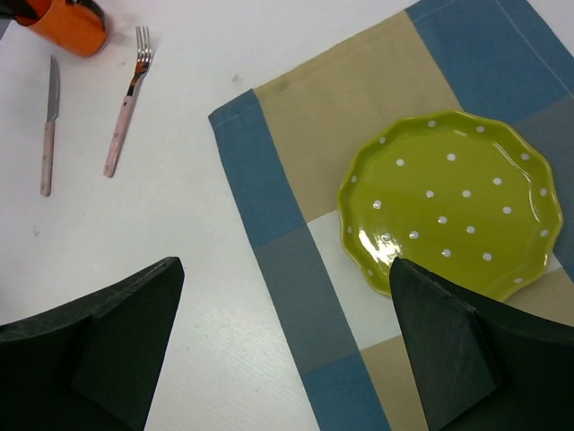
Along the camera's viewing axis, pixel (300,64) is 16.7 in out.
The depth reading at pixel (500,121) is 13.6 in.
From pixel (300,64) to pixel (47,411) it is 16.7 in.
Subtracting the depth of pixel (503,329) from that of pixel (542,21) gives 11.2 in.
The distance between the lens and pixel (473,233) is 12.9 in.
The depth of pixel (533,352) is 2.4 in.
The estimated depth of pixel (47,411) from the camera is 2.7 in.
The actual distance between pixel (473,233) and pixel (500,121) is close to 4.6 in.
